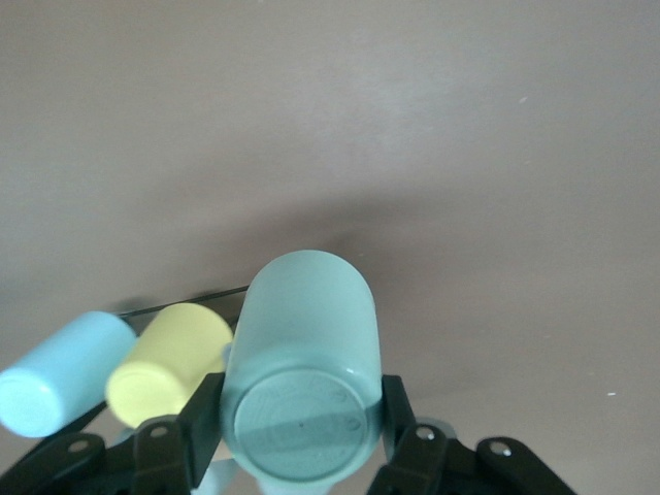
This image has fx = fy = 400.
pixel of the mint cup: (305, 340)
